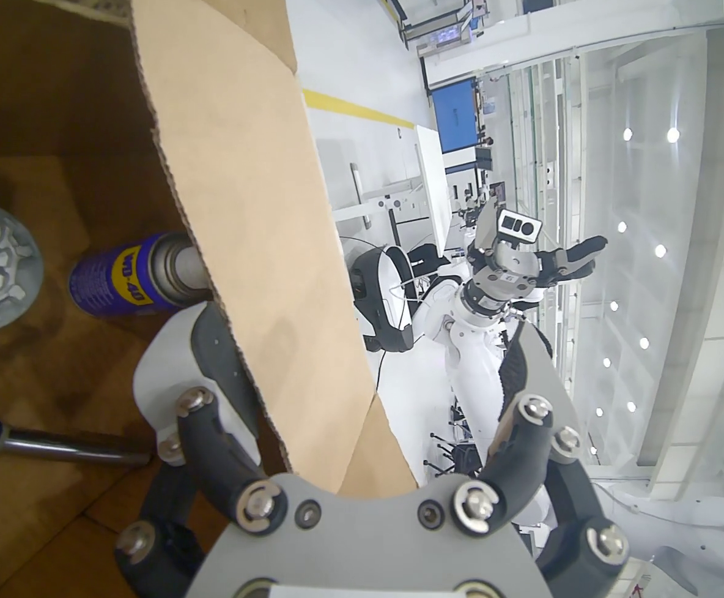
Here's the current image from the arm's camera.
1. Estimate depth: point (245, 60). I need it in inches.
5 inches
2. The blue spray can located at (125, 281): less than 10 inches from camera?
yes
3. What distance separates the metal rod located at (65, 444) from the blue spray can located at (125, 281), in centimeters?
11 centimeters
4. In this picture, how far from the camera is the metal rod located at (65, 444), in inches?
6 inches
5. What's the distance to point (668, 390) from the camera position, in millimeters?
5475 millimeters
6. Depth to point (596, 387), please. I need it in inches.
264 inches
